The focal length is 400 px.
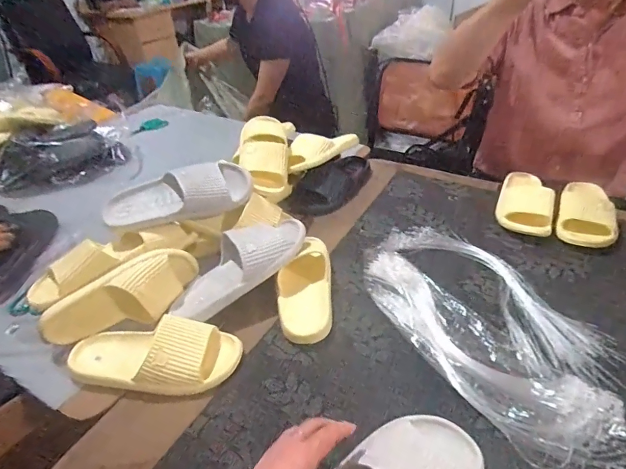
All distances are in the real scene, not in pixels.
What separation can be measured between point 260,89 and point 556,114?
37.19 inches

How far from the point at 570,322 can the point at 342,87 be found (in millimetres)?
1953

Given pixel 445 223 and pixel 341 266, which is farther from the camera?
pixel 445 223

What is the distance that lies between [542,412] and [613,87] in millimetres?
788

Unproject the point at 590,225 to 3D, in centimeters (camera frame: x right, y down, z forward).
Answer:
(54.1, -1.7, 78.3)

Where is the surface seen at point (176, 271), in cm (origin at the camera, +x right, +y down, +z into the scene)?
(-23.7, 6.4, 69.8)

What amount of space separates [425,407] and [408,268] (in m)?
0.25

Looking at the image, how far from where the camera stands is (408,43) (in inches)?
89.96

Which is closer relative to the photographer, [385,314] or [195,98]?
[385,314]

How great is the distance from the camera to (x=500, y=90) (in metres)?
0.99

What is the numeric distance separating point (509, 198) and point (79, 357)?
862 mm

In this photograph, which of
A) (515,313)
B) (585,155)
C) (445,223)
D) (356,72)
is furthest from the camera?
(356,72)

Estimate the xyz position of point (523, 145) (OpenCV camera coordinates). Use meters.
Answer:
(0.522, -0.221, 0.999)

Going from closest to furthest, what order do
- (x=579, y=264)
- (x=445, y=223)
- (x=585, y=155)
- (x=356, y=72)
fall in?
(x=579, y=264)
(x=445, y=223)
(x=585, y=155)
(x=356, y=72)

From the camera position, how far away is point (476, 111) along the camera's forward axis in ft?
4.50

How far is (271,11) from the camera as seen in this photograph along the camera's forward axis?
4.559ft

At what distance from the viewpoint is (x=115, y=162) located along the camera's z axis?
3.701 feet

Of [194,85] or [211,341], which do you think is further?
[194,85]

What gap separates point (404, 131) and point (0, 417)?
7.554 ft

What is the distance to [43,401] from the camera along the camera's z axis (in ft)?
2.01

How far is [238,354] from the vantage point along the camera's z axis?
60.9 centimetres

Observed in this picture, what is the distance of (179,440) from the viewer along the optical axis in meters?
0.52

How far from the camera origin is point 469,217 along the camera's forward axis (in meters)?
0.88
